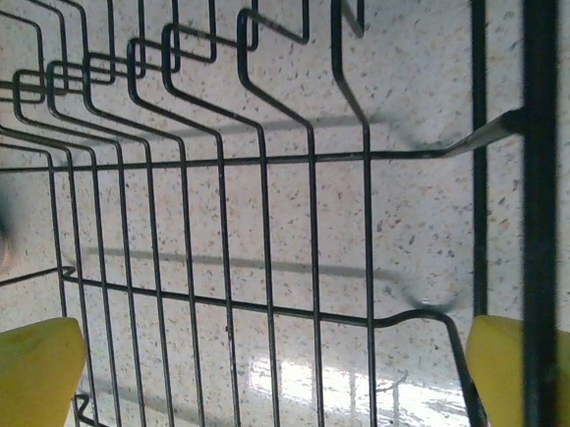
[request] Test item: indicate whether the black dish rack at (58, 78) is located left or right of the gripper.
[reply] left
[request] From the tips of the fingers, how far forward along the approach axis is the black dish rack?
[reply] 226 mm
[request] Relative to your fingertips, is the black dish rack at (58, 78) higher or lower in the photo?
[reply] higher
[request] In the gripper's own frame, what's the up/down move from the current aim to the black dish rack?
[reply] 25 mm up
